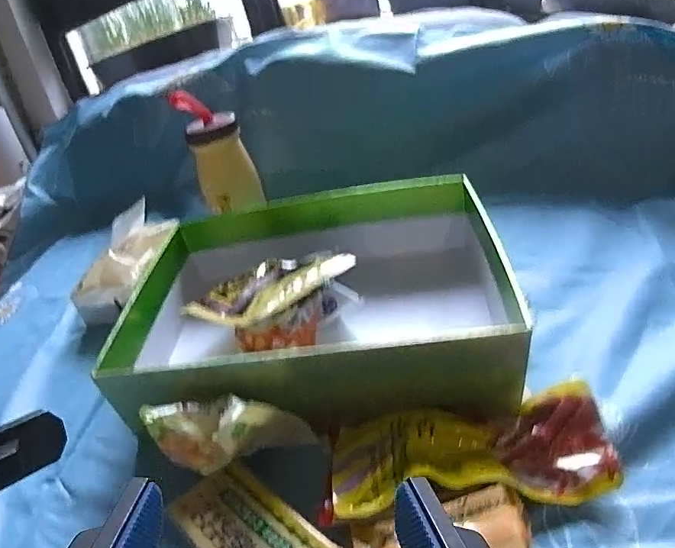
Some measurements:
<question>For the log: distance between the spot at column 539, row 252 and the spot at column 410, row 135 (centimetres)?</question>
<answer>Looks like 22.5cm.</answer>
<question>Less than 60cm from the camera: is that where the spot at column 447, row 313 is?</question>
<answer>yes</answer>
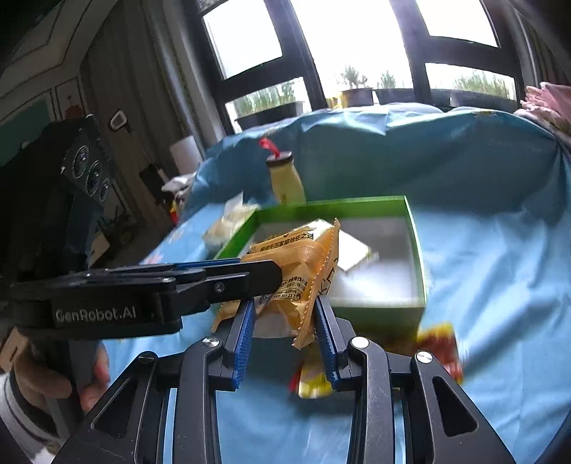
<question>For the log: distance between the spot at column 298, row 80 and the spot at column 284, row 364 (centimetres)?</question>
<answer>Looks like 133.1cm.</answer>
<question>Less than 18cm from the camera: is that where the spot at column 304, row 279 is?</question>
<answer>yes</answer>
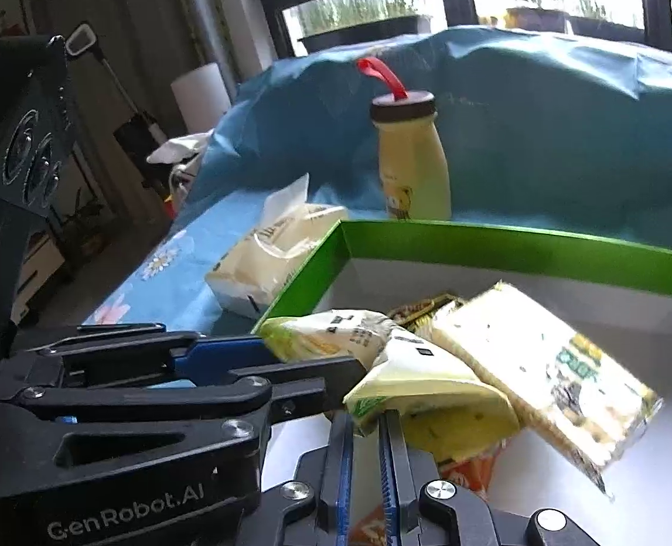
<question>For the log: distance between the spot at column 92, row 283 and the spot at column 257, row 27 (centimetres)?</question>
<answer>Looks like 145.1cm.</answer>
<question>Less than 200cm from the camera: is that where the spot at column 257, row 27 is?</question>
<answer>yes</answer>
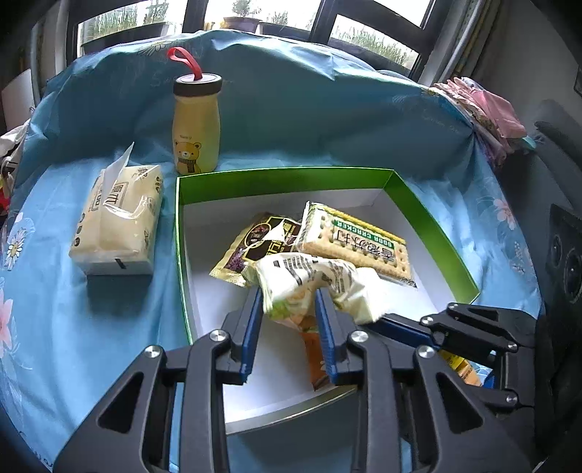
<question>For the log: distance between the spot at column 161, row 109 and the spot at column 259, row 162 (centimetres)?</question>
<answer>Looks like 20.1cm.</answer>
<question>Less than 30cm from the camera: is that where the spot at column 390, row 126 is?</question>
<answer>no</answer>
